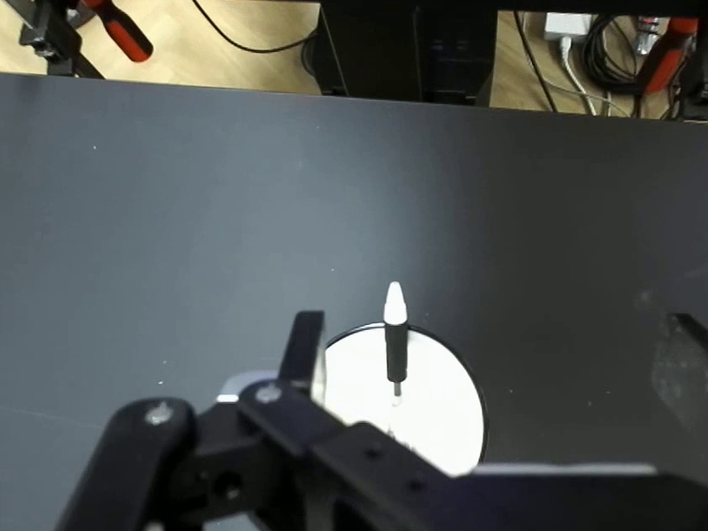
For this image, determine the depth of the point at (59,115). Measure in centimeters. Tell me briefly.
I'd say 47.0 centimeters.
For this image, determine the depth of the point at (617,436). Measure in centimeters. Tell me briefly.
I'd say 35.0 centimeters.
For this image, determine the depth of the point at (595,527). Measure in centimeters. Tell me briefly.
I'd say 8.3 centimeters.
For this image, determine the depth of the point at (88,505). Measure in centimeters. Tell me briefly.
I'd say 8.7 centimeters.
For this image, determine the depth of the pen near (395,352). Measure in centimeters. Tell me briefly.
I'd say 29.0 centimeters.
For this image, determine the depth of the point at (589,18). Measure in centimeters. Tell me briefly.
I'd say 123.8 centimeters.
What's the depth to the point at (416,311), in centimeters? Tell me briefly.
About 38.8 centimeters.
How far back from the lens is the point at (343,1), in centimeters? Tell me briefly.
About 42.7 centimeters from the camera.
